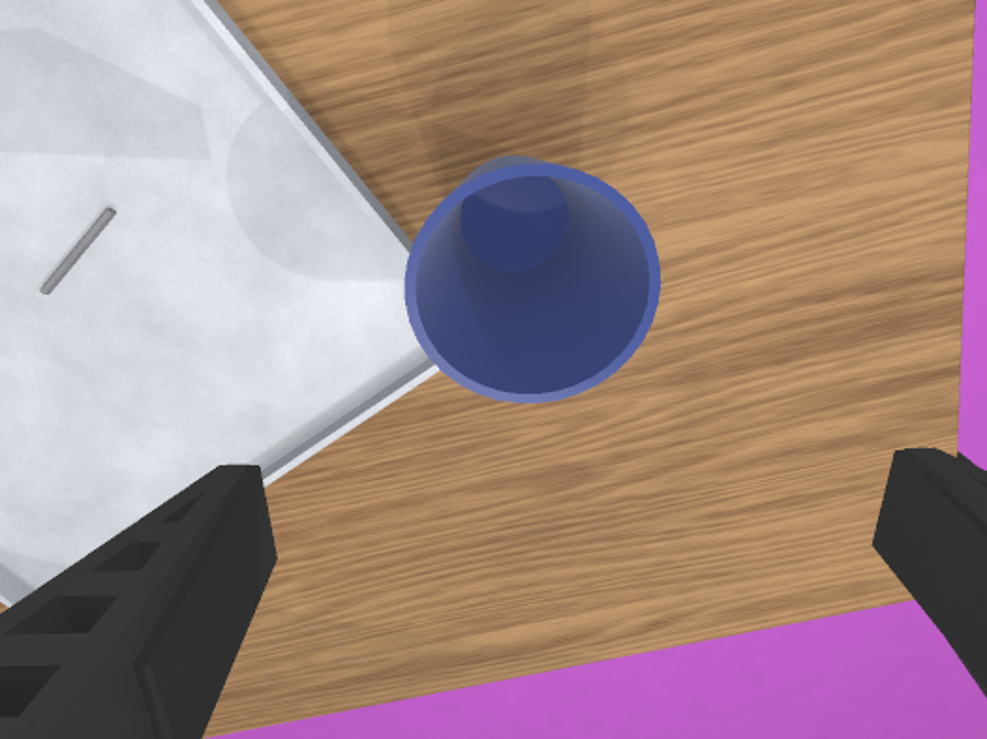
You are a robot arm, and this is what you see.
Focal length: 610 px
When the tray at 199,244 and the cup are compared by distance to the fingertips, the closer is the cup.
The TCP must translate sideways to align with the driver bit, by 16.6 cm to the left.
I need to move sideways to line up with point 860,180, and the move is 13.2 cm to the right.
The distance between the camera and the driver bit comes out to 22.8 cm.
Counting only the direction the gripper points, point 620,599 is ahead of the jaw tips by 16.7 cm.
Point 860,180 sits 23.2 cm from the camera.
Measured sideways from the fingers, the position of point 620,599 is 5.6 cm to the right.
